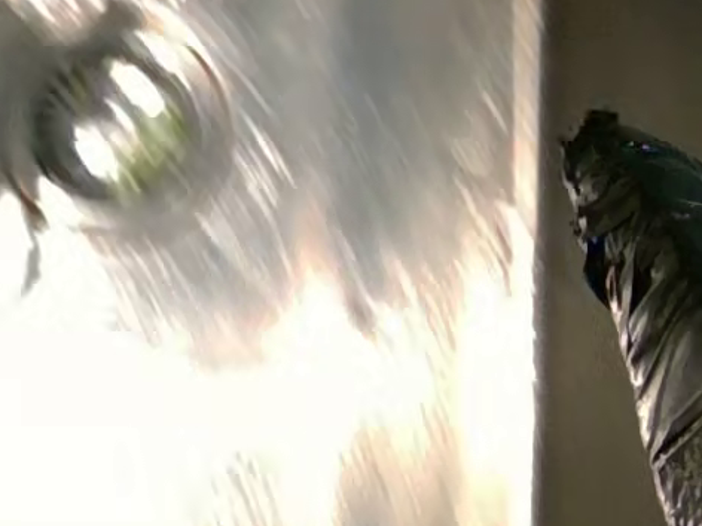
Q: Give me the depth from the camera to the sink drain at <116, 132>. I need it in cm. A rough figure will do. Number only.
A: 48
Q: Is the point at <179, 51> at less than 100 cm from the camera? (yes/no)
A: yes
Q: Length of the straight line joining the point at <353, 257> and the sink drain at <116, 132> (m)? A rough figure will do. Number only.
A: 0.14
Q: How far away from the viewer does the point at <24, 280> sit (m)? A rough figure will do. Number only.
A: 0.47
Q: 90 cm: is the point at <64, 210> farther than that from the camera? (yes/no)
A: no
